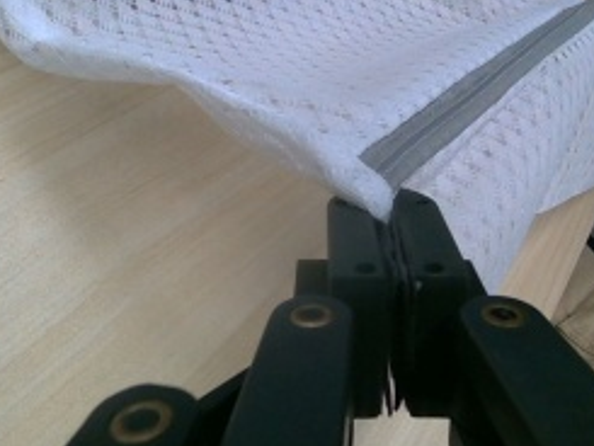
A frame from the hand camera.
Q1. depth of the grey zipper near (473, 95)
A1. The grey zipper near (473, 95) sits about 16.3 cm away.

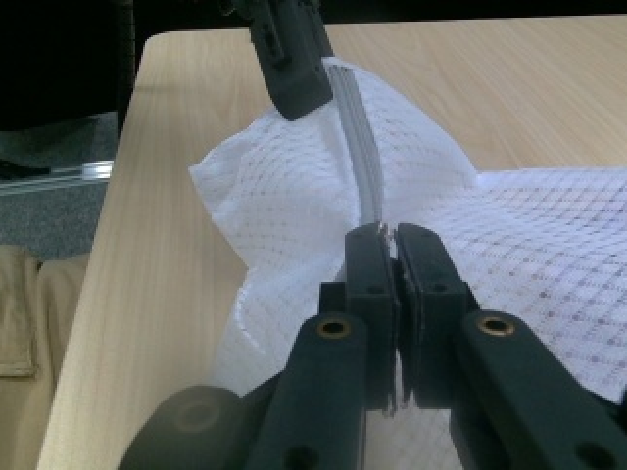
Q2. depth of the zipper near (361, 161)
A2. The zipper near (361, 161) sits about 13.5 cm away.

